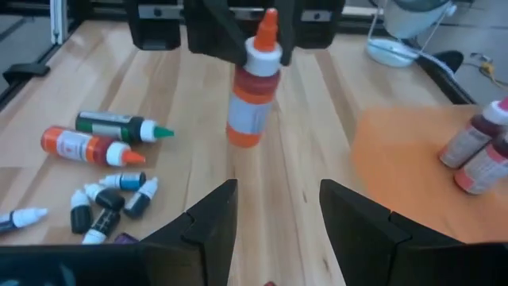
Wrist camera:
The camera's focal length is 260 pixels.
The pink-capped bottle located at x=482, y=130 lies ahead of the gripper tips, along the gripper axis, by 200 millimeters.
Lining my fingers up with the pink-capped bottle located at x=482, y=130 takes a sideways move of 263 millimeters right.
The lateral shift required before the jaws line up with the small bottle located at x=78, y=146 is 212 millimeters left.
In the gripper's forward direction, the gap from the tips to the small bottle located at x=78, y=146 measures 176 millimeters.
